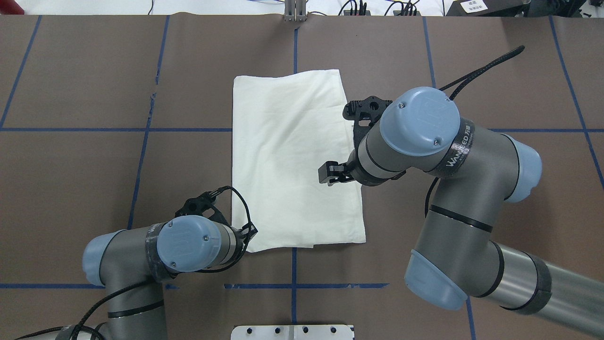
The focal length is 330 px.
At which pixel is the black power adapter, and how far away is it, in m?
(456, 8), 1.125 m
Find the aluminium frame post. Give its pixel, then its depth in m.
(295, 11), 0.992 m
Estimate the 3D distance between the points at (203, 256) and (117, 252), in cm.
12.7
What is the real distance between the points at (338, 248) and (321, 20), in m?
0.70
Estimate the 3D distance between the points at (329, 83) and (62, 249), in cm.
78.9
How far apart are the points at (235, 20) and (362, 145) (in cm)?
75.6
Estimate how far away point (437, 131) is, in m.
0.35
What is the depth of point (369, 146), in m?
0.45
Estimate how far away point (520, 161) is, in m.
0.38
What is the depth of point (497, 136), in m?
0.39
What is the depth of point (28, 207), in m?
0.82
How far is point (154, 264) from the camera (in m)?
0.46
